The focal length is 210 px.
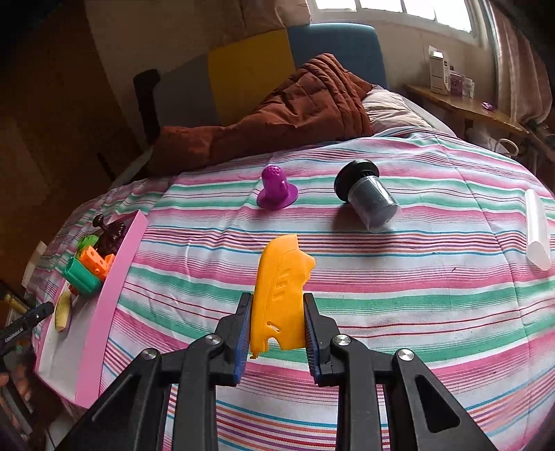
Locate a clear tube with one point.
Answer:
(537, 232)

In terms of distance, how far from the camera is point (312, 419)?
0.10m

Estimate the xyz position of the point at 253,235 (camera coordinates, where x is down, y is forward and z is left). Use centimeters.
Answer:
(-0.8, 23.9, 2.5)

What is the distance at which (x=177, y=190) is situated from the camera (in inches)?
13.94

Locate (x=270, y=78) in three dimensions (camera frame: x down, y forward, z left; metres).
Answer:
(-0.661, 0.672, 0.022)

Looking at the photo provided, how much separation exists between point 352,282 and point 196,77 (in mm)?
1046

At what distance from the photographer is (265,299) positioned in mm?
104

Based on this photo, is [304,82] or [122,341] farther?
[304,82]

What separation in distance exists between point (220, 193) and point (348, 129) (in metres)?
0.27

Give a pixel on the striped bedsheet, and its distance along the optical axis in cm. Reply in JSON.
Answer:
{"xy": [416, 295], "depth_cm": 14.7}

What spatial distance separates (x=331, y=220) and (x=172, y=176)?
0.38 m

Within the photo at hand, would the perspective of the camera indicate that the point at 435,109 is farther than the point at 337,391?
Yes

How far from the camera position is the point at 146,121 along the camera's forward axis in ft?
3.06

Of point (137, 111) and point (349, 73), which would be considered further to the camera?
point (137, 111)

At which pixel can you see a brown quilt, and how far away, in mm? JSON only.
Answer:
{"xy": [295, 115], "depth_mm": 362}

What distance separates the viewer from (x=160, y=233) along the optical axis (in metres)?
0.28

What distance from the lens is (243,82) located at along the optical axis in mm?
699

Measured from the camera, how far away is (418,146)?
0.968 ft

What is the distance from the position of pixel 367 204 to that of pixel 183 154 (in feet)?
1.20

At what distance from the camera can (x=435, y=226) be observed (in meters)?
0.19

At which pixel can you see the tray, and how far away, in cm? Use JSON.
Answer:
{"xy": [114, 284], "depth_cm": 20.3}
